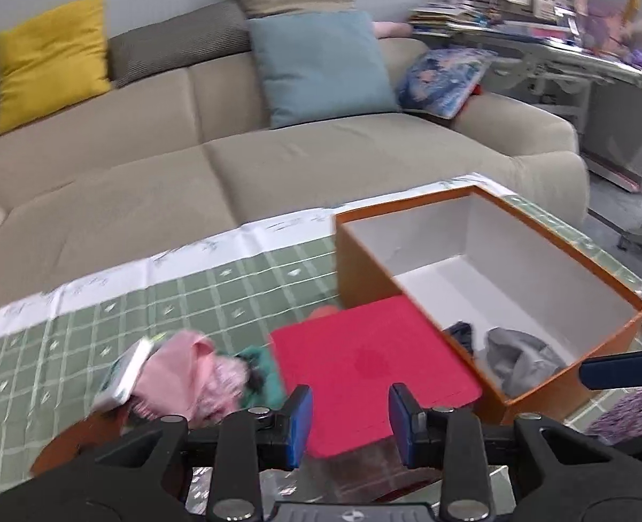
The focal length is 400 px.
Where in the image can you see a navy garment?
[460, 331]

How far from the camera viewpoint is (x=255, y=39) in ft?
3.762

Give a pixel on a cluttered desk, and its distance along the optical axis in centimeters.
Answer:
[554,31], 98.7 centimeters

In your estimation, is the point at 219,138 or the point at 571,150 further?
the point at 219,138

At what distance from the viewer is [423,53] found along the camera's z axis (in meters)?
1.370

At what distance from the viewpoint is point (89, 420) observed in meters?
0.354

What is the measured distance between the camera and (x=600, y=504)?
0.146 ft

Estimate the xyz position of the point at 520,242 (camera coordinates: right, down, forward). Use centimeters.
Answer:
(24.1, -2.6, 44.0)

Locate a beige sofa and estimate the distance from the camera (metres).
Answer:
(255,170), 0.877 metres

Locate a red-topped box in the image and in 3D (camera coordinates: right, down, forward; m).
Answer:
[369, 369], at (0.032, 0.071, 0.255)

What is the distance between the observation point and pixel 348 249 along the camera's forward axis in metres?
0.419

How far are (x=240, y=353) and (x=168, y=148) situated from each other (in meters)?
0.979

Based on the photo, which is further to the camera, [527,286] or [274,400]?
[527,286]

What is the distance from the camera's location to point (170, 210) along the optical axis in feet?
2.514

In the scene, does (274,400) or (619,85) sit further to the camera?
(619,85)

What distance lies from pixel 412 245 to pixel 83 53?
1.246m

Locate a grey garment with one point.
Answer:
(519, 361)

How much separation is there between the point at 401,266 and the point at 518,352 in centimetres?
21.6

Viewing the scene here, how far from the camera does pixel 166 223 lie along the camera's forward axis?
72.6cm

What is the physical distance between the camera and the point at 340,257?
44.8cm

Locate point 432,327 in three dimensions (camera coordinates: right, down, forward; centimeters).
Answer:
(8.2, 4.8, 28.3)

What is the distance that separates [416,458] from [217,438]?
0.049 m

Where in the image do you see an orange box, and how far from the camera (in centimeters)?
[612,346], 26.0 centimeters
